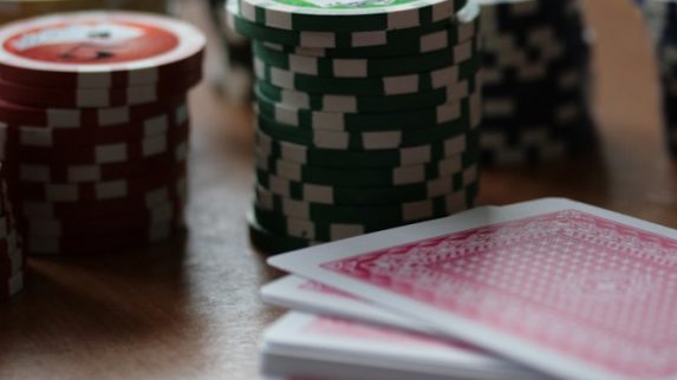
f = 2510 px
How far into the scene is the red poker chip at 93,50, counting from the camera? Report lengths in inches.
17.0 inches
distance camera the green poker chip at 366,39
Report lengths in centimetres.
41.1 centimetres
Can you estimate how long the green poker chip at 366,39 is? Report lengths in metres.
0.039 metres
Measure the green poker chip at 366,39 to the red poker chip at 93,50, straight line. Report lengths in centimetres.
5.3 centimetres
